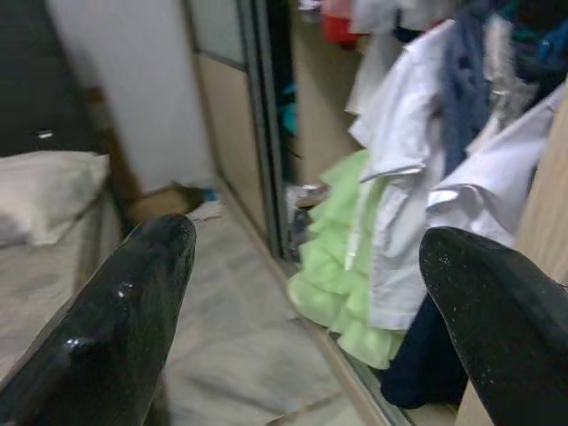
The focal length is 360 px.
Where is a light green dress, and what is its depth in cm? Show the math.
Pixel: (330, 295)
Endpoints: (328, 171), (351, 354)
Span in the image = √((351 - 328)² + (354 - 171)²) = 184 px
Actual span ≈ 36.3 cm
Depth = focal length · actual span / span in the image = 360 · 36.3 / 184 = 71.0 cm
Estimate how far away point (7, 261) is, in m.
0.862
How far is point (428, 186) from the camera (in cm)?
50.4
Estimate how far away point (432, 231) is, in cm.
9.7
